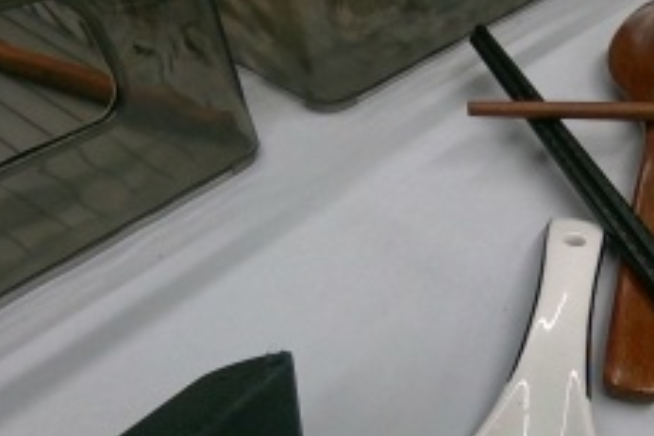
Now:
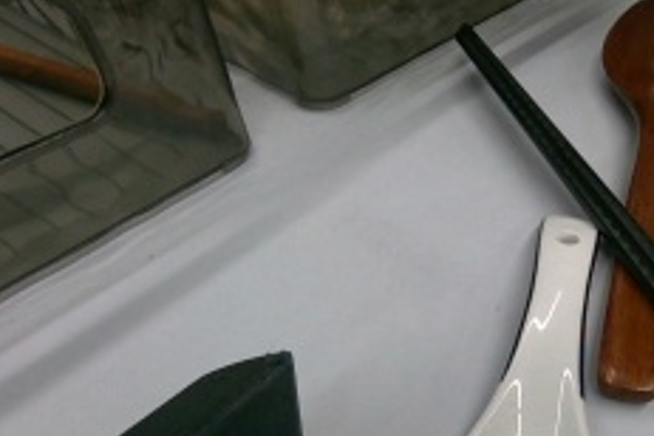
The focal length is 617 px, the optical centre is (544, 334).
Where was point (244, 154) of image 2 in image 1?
[253, 155]
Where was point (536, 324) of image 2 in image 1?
[543, 324]
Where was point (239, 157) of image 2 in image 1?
[247, 158]
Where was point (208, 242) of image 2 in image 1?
[217, 242]
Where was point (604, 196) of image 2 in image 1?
[612, 198]
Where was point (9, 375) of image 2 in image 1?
[21, 372]
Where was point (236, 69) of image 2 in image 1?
[245, 71]
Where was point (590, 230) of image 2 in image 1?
[596, 232]
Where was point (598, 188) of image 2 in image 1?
[607, 189]
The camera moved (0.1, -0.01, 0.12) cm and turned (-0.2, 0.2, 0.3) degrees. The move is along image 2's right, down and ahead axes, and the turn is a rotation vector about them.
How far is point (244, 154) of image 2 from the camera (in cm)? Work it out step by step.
Same point in image 1: (253, 155)
Lens distortion: small
Without the rotation = (253, 155) rotated by (0.2, -0.2, -0.3) degrees = (249, 154)
Parallax in x = 249 − 244 = 5 px, too small to triangulate
Depth ≈ 19.1 cm
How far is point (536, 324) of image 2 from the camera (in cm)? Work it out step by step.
Same point in image 1: (543, 324)
Lens distortion: small
Without the rotation = (543, 324) rotated by (0.2, -0.2, -0.3) degrees = (541, 322)
Parallax in x = 541 − 536 = 5 px, too small to triangulate
Depth ≈ 14.7 cm
